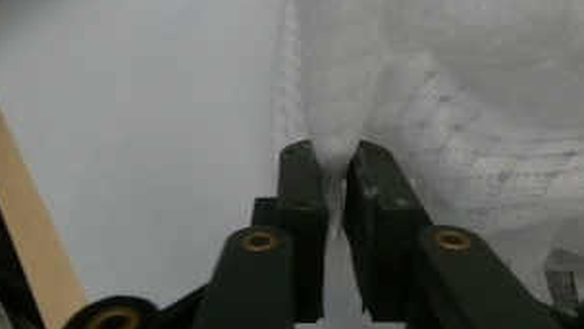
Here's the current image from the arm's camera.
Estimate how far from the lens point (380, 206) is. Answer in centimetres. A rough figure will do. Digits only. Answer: 8
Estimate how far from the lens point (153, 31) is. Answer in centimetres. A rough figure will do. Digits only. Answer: 23
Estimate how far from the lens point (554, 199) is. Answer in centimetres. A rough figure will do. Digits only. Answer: 11
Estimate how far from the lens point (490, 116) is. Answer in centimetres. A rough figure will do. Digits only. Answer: 14
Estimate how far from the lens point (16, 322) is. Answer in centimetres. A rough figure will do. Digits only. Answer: 24
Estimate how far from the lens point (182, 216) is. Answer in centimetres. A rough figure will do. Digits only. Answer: 18
